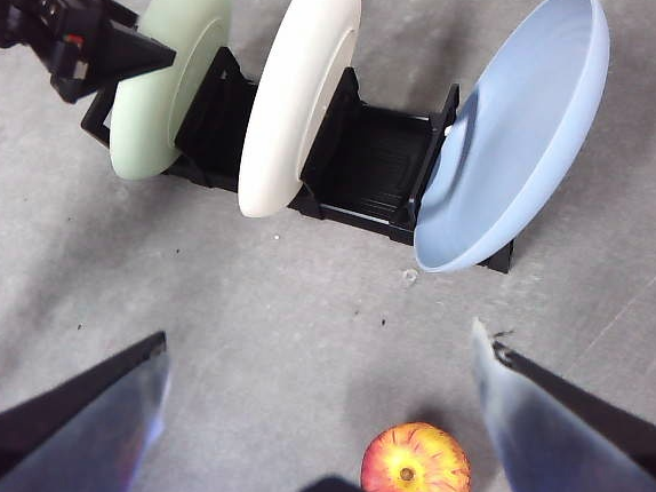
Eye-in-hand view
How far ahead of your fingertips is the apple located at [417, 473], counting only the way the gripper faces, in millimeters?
Estimated 137 millimeters.

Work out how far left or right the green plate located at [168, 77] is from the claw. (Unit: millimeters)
About 118 millimeters to the left, I think.

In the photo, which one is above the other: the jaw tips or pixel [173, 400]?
The jaw tips appear above pixel [173, 400] in the photo.

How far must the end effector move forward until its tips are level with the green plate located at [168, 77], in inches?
I'd say 11.8 inches.

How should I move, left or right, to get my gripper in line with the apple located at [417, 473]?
Right!

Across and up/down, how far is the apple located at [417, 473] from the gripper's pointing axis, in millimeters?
Shift 59 millimeters to the right and 179 millimeters down.

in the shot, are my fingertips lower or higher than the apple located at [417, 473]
In the shot, the fingertips appear higher than the apple located at [417, 473].

